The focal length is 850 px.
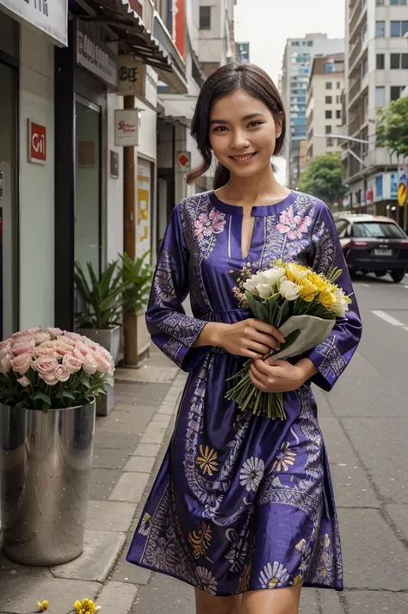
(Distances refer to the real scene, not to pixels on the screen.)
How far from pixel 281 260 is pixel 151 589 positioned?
6.88ft

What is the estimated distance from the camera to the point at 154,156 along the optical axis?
1359 cm

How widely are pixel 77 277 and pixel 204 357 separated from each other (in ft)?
18.5

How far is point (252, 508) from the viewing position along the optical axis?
2201mm

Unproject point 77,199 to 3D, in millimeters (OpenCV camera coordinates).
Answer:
(-1246, -1060, 8320)

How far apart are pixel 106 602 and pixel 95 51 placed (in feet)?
18.4

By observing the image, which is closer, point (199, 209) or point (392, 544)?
point (199, 209)

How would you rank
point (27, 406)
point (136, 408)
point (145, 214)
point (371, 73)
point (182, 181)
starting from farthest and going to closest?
point (371, 73), point (182, 181), point (145, 214), point (136, 408), point (27, 406)

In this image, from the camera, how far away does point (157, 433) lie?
21.6 ft

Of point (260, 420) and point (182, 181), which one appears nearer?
point (260, 420)

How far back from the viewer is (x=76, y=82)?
24.8 ft

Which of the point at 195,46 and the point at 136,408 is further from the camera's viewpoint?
the point at 195,46

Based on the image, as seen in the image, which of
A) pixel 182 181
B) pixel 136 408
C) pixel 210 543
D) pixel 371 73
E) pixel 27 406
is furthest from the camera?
pixel 371 73

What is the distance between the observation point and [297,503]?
7.04ft

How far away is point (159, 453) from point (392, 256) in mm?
17595

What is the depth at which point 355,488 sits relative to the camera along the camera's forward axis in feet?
17.5

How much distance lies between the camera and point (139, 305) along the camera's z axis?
9031 millimetres

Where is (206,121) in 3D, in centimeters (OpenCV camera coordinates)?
(1, -54, 246)

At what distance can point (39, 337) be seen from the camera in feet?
13.1

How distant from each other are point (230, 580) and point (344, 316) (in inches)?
30.4

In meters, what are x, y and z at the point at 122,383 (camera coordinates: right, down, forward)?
(-0.84, 0.79, 8.77)

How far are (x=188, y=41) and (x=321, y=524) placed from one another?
29830 mm

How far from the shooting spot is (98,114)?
8930 mm
